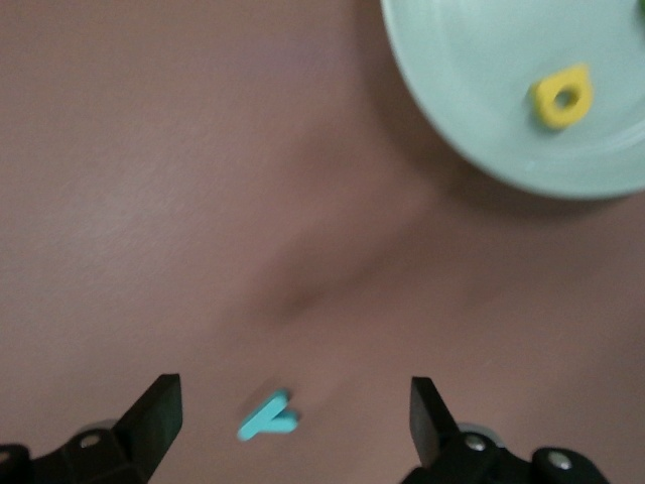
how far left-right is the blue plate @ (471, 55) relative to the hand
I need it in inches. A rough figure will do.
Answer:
3 inches to the right or so.
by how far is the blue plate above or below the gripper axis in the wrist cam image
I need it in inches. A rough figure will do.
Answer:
About 6 inches up.
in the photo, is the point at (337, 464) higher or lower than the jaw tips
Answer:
The point at (337, 464) is lower in the photo.
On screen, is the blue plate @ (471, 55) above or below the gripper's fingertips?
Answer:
The blue plate @ (471, 55) appears above the gripper's fingertips in the image.
